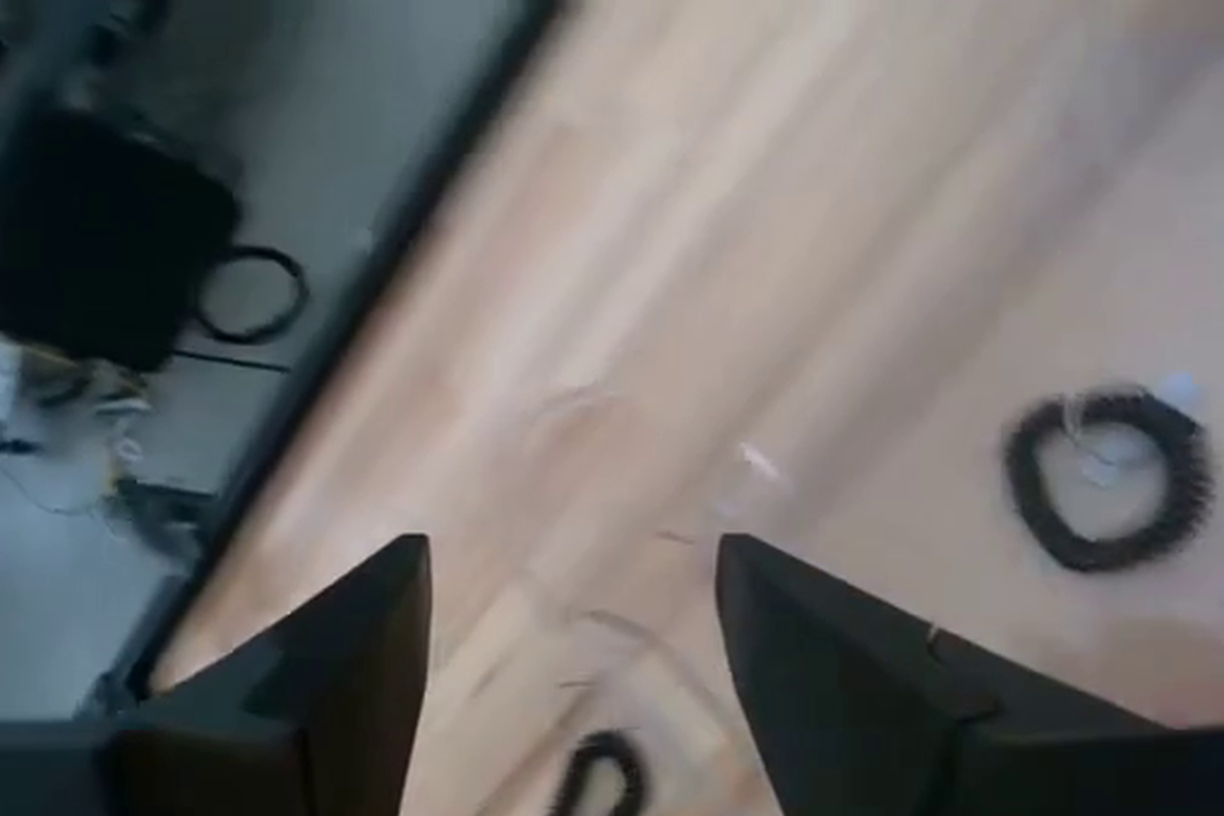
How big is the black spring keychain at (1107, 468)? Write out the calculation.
Real span ≈ 5.2 cm
Opposite edges: (1096, 395), (1123, 568)
Apparent span = √((1123 - 1096)² + (568 - 395)²) = 175 px
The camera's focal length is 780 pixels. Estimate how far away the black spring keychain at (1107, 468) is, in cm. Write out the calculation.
Distance = focal length · real span / apparent span = 780 · 5.2 / 175 = 23.2 cm
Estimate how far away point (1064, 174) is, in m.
0.255
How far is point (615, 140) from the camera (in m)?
0.371
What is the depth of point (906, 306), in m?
0.275
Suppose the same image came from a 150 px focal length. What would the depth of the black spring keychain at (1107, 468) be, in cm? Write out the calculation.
Distance = focal length · real span / apparent span = 150 · 5.2 / 175 = 4.5 cm
